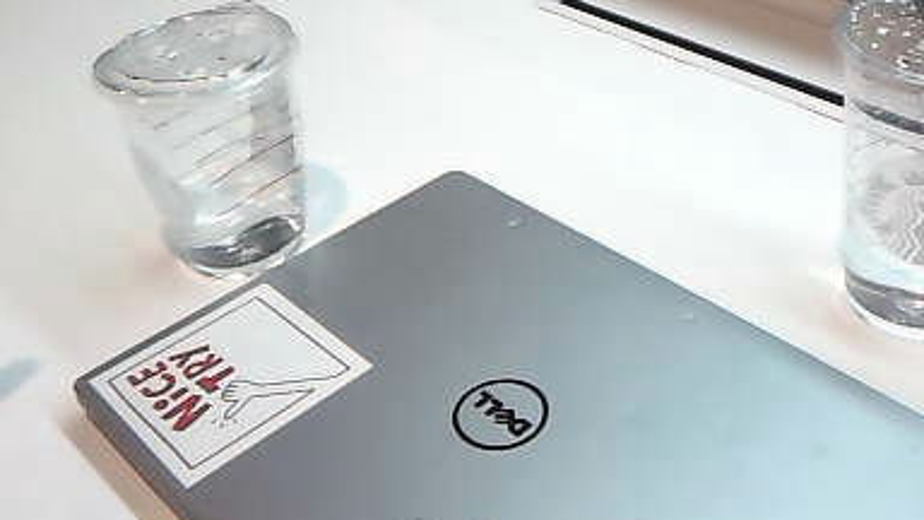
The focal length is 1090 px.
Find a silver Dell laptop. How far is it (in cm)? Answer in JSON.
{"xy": [566, 441], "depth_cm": 44.1}
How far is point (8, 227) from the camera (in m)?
0.64
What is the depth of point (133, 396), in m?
0.48
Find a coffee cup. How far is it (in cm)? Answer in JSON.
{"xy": [210, 138], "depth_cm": 53.4}
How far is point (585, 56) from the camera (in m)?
0.78
